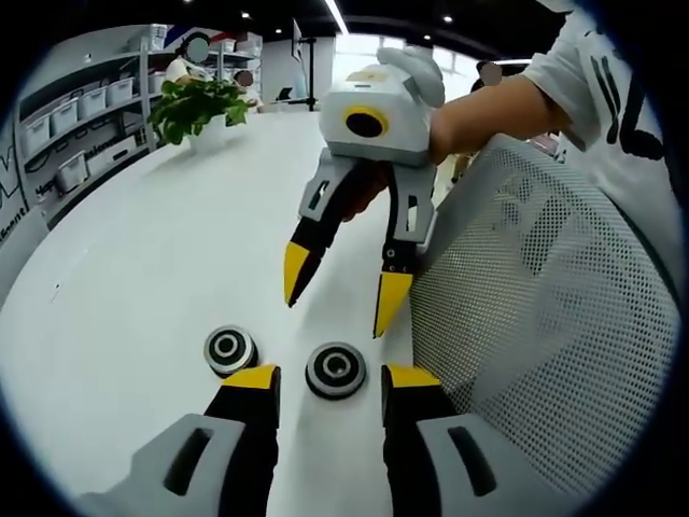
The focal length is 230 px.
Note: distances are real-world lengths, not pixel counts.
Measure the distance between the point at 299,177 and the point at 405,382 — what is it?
416 mm

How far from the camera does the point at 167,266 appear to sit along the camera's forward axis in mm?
228

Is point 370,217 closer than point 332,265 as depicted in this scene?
No

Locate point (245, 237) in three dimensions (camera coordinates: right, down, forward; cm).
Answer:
(-12.2, -3.3, 27.6)

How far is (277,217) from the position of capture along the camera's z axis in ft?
1.026

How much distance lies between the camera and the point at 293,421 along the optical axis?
0.129 meters

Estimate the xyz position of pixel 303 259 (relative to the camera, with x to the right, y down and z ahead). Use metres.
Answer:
(-0.027, -0.003, 0.165)

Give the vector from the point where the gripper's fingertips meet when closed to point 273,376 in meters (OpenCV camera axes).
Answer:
(-0.035, -0.005, -0.020)

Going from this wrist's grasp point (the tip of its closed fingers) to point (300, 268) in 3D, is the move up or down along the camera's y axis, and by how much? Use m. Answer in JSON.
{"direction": "up", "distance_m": 0.054}

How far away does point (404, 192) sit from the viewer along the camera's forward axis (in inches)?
5.93

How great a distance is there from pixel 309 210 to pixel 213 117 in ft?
2.296

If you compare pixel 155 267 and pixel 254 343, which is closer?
pixel 254 343

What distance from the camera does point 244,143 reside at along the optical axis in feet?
2.160

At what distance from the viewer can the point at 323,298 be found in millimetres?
212

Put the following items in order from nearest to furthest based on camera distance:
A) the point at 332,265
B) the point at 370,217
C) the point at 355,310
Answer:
the point at 355,310, the point at 332,265, the point at 370,217

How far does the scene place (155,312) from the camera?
0.178 meters

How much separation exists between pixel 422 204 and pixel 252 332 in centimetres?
16.9

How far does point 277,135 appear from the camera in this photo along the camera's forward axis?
29.36 inches

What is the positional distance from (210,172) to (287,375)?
50.7 cm

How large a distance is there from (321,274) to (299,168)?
32.0cm

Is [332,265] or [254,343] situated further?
[332,265]

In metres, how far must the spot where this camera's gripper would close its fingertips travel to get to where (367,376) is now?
0.055

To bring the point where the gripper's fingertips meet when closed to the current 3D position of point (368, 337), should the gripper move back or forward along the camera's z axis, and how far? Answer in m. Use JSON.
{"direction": "forward", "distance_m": 0.069}

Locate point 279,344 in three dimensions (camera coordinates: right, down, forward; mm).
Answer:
(-50, 67, 175)

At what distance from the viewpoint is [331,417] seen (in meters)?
0.134

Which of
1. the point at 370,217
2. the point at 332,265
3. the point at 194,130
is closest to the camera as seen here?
the point at 332,265
